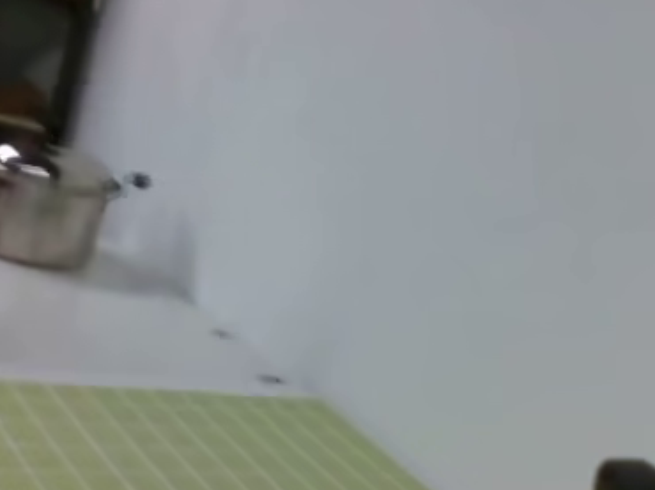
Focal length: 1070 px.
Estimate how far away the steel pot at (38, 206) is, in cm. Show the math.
Physical span ≈ 17.8 cm
Edge pixels: (32, 265), (73, 148)
Span in the image = √((73 − 32)² + (265 − 148)²) = 124 px
Depth = focal length × physical span / span in the image = 1070 × 17.8 / 124 = 153.6 cm
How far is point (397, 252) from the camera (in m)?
1.208
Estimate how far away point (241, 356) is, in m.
1.375
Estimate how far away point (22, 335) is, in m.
1.191
